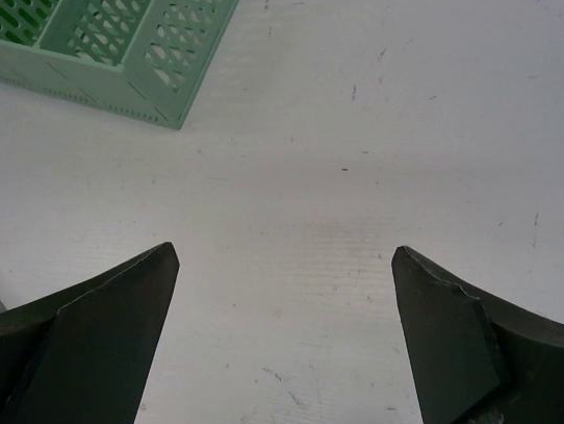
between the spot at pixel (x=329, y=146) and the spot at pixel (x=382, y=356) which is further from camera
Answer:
the spot at pixel (x=329, y=146)
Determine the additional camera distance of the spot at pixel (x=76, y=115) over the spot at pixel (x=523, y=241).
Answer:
It's 12.7 cm farther away.
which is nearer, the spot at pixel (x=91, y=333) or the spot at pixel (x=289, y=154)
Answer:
The closer one is the spot at pixel (x=91, y=333).
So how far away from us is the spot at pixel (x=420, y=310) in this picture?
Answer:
Estimated at 11.7 cm.
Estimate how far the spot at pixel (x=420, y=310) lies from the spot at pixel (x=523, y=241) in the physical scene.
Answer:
Close to 20.3 cm.
